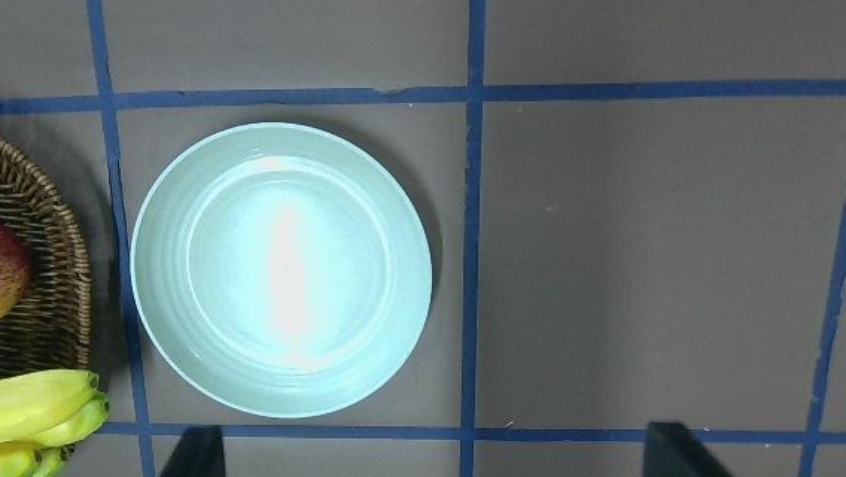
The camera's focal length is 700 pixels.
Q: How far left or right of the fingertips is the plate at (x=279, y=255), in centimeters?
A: left: 8.7 cm
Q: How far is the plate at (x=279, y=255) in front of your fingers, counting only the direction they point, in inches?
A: 12.1 in
